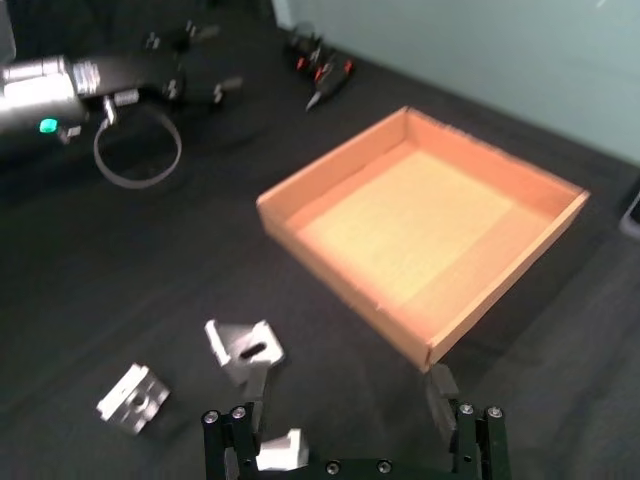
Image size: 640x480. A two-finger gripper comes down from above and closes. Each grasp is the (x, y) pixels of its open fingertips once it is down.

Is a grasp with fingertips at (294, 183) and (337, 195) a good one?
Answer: Yes

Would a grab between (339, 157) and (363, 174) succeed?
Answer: Yes

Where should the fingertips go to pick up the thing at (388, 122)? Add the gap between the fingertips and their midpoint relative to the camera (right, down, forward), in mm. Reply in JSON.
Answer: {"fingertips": [[493, 260], [533, 298]], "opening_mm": 43, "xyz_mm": [154, 30, 311]}

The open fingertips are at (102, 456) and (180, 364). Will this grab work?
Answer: Yes

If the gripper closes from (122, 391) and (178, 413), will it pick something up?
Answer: Yes

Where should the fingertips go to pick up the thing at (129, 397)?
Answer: [[94, 458], [189, 363]]

